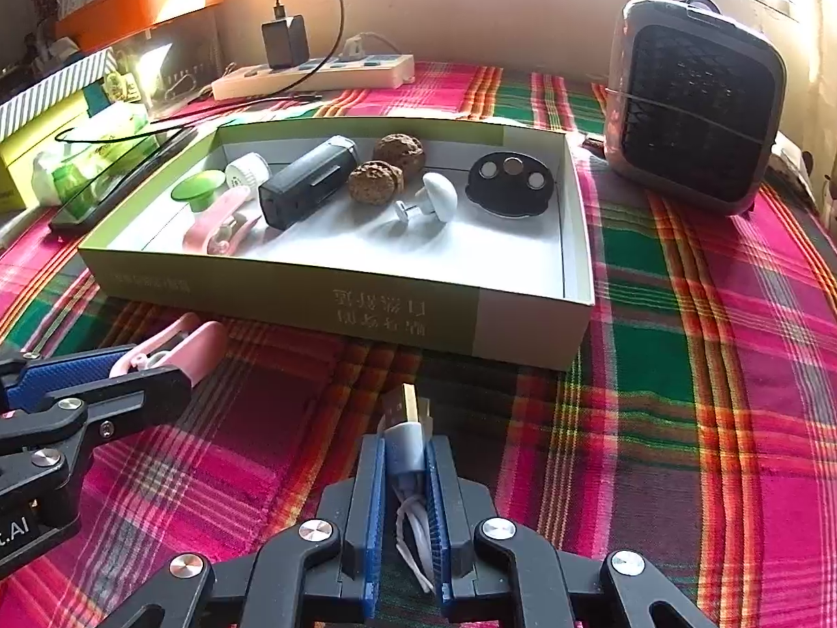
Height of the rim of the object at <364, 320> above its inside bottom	3.5cm
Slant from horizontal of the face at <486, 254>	2°
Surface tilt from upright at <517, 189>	59°
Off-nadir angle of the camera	43°
